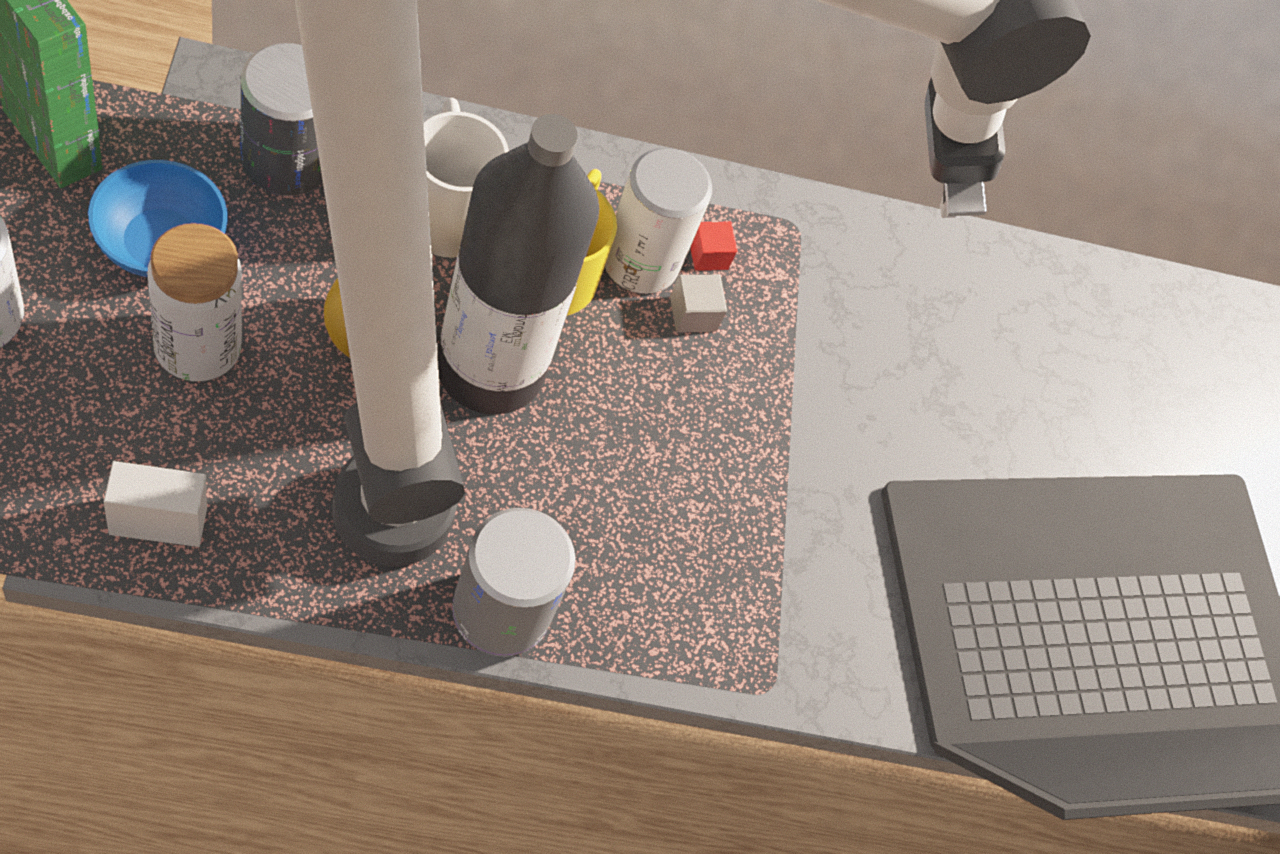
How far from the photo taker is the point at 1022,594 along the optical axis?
4.445 ft

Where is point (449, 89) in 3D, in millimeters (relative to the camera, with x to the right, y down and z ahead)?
(-191, -338, 1707)

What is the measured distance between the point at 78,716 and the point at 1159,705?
128.4cm

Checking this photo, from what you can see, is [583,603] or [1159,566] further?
[1159,566]

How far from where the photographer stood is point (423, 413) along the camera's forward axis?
1.094 m

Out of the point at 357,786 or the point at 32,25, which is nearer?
the point at 32,25

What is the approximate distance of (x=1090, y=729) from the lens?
131.5cm

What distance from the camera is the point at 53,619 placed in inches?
81.56

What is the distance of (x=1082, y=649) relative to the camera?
52.90 inches

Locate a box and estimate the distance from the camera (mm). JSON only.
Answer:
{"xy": [156, 504], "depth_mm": 1189}

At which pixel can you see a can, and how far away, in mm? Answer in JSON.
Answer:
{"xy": [657, 219], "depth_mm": 1324}

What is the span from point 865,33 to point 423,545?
0.662m

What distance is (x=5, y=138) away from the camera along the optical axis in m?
1.364

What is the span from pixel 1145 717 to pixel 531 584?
20.10 inches

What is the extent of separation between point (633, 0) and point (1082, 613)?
0.680 meters

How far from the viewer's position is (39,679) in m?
2.036

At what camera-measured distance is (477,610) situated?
119.4 cm

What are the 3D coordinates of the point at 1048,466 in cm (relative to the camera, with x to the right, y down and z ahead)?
(34.3, 3.3, 143.1)
